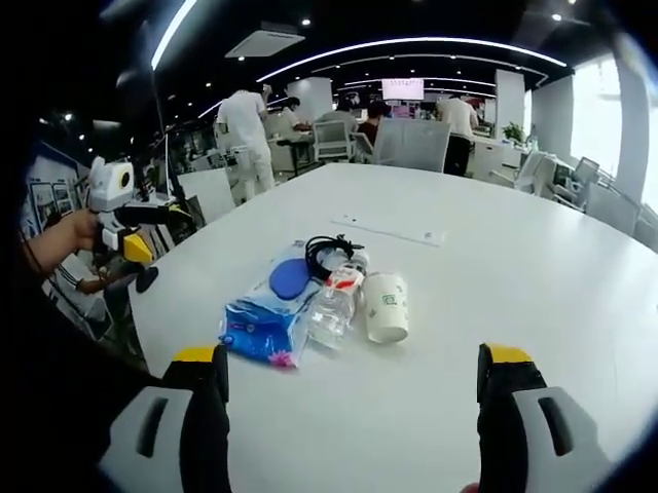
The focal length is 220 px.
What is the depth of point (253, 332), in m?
0.29
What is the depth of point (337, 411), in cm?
21.1
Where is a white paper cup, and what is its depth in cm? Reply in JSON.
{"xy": [387, 306], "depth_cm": 27.0}
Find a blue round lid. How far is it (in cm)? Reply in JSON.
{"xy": [291, 275], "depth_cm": 40.3}
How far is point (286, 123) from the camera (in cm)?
313.6
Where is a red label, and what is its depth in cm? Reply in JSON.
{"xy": [345, 283], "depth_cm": 31.6}
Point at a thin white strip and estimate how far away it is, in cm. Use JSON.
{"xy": [389, 230], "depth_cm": 53.1}
